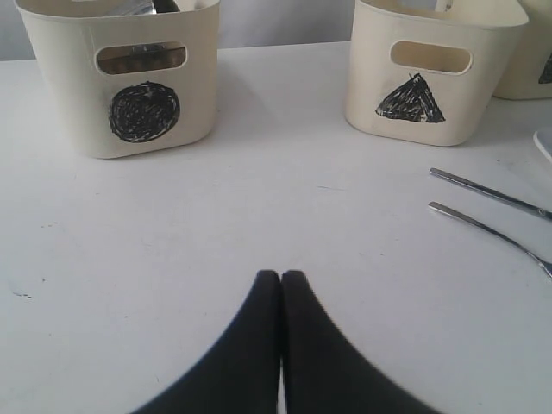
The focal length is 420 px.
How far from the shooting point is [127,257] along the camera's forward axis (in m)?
0.32

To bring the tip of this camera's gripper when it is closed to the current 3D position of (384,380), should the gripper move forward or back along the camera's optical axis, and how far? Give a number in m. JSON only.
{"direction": "back", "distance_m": 0.051}

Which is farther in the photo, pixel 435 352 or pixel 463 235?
pixel 463 235

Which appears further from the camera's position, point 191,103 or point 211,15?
point 191,103

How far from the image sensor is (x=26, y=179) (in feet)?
1.29

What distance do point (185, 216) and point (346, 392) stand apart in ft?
1.03

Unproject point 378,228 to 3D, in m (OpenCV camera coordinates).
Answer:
(0.091, 0.035, 0.373)

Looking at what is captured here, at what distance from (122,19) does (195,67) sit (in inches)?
3.10

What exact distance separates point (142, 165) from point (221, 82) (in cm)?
22.7

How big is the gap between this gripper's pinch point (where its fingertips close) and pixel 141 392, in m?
0.17

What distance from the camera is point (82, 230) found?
343mm

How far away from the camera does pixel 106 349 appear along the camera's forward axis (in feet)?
0.85

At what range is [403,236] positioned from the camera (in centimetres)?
36.7

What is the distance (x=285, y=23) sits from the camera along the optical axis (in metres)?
0.74

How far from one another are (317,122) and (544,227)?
10.31 inches

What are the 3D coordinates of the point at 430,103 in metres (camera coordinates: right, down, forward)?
(0.164, -0.089, 0.449)

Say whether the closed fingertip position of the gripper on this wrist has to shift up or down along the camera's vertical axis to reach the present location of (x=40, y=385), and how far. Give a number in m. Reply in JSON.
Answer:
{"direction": "down", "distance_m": 0.079}

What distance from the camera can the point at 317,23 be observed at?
29.92 inches

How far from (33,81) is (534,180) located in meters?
0.62

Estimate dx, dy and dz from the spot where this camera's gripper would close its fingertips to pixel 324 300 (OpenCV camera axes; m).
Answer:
(0.034, 0.049, 0.184)

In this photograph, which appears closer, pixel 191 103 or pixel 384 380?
pixel 384 380

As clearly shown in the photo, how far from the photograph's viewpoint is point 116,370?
0.25m

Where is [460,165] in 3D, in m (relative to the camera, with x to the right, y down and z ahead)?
(0.204, -0.025, 0.469)

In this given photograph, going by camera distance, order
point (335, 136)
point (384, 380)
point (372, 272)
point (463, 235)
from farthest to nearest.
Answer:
point (335, 136) > point (463, 235) > point (372, 272) > point (384, 380)

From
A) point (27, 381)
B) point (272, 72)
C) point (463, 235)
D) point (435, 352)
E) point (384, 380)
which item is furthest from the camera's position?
point (272, 72)

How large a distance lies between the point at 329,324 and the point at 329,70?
2.052 ft

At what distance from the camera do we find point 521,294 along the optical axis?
325 millimetres
